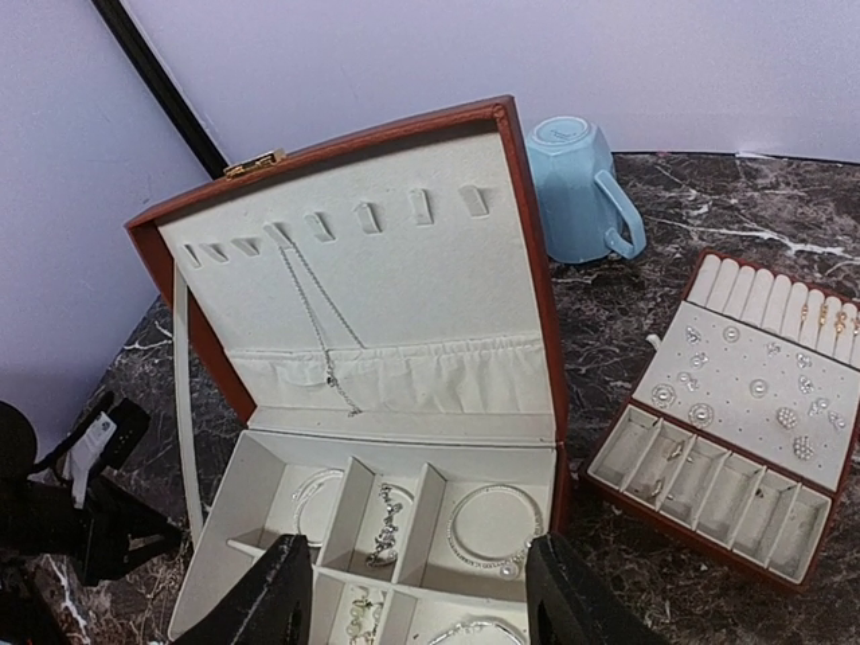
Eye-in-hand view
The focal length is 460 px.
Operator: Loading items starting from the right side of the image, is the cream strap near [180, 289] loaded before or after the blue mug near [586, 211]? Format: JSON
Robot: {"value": "after"}
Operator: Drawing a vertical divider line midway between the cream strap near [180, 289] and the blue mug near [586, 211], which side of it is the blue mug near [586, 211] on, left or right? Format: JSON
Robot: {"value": "right"}
